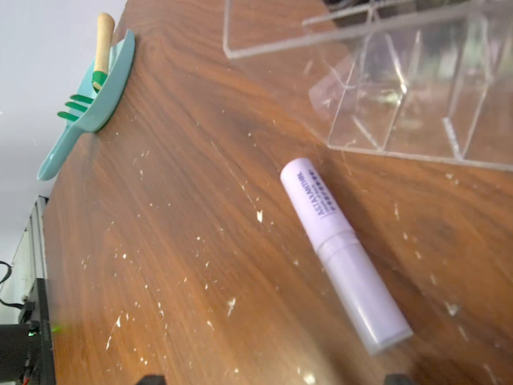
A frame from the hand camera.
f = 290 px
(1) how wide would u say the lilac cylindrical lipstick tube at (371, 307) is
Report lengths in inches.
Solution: 0.7
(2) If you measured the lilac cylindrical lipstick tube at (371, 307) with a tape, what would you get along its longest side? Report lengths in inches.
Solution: 3.3
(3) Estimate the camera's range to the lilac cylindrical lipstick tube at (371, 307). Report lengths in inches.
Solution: 4.0
